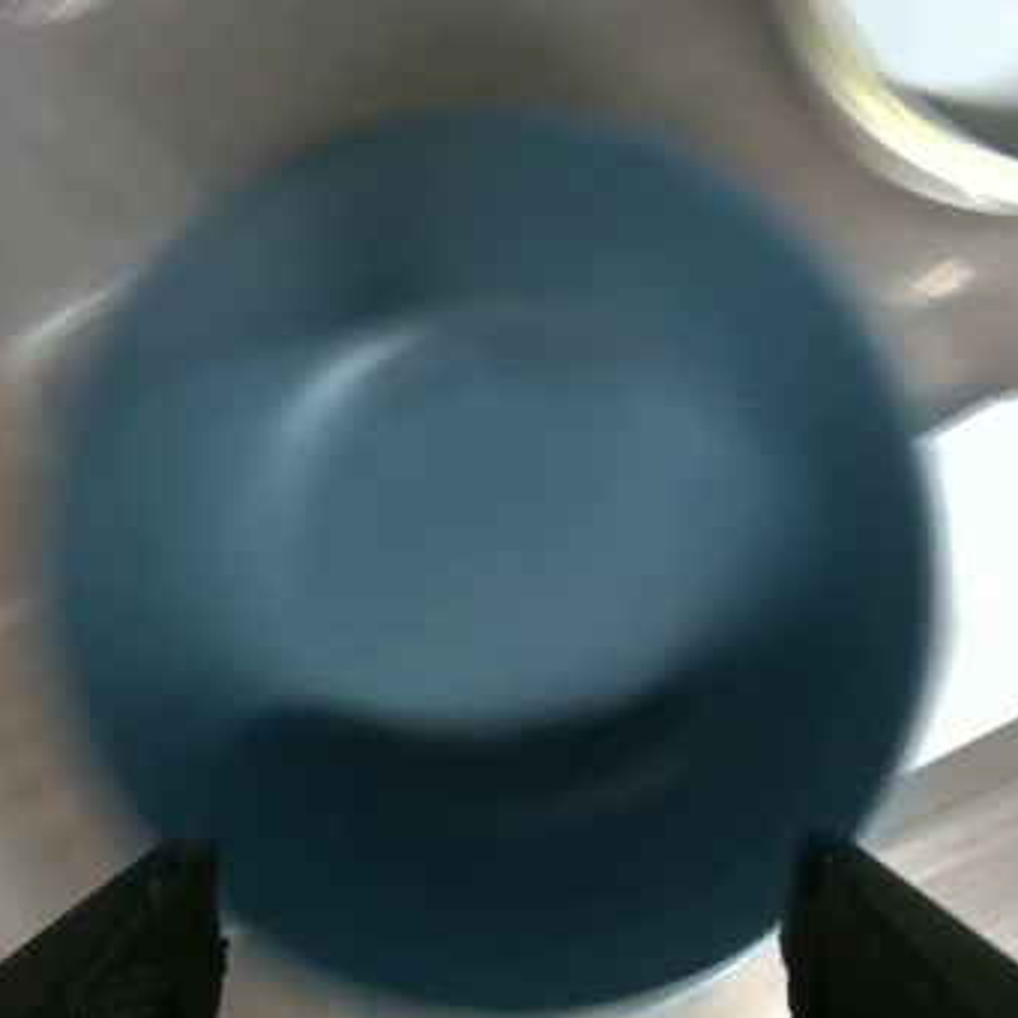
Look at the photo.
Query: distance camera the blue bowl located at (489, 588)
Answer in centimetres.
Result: 22.8 cm
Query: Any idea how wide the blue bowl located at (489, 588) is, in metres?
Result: 0.159 m
